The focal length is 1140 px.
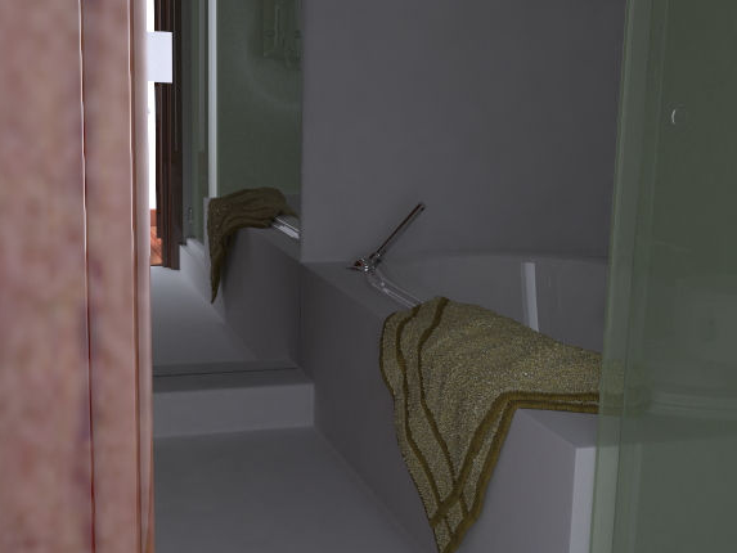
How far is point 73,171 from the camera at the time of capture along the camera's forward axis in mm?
564

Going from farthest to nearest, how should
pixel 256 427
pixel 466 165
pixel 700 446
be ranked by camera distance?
pixel 466 165, pixel 256 427, pixel 700 446

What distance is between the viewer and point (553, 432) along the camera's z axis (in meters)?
1.84

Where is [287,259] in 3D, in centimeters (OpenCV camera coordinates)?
(-24, -5, 339)

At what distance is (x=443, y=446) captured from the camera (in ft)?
7.32

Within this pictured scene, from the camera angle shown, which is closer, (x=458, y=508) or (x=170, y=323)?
(x=458, y=508)

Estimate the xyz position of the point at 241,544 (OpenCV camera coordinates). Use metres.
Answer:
(-0.28, 0.58, 2.49)

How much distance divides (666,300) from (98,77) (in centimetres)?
120

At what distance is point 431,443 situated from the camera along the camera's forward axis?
2.26 meters

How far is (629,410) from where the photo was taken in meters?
1.72

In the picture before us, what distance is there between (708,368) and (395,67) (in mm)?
2063

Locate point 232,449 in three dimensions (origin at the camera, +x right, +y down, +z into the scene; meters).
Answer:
(-0.37, 0.47, 3.11)

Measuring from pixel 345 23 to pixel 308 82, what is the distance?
203 millimetres

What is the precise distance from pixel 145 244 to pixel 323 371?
2608mm

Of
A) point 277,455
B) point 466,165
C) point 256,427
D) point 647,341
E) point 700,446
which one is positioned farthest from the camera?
point 466,165

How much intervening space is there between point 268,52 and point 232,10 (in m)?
0.15

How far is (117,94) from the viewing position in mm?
567

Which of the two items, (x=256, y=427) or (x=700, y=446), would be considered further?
(x=256, y=427)

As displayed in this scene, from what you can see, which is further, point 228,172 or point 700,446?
point 228,172

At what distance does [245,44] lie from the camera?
324cm

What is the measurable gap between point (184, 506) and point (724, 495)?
1.53m

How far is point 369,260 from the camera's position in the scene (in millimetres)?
3316

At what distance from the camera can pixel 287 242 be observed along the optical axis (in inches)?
133
